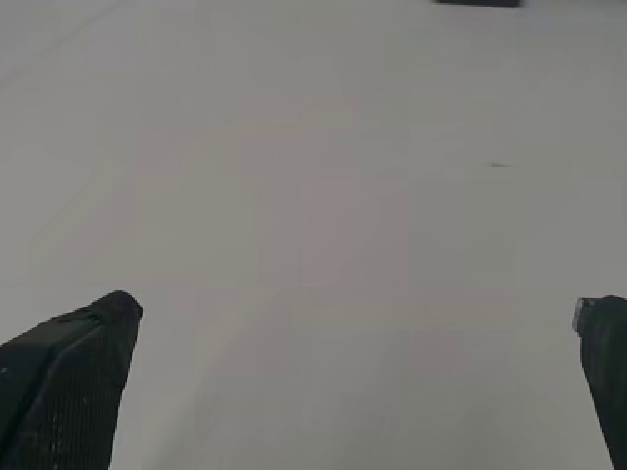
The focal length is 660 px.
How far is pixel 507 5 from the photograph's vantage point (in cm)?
34.4

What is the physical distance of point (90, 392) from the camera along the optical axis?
0.266ft

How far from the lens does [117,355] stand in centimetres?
9.3

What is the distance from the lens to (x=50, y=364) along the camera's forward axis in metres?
0.072
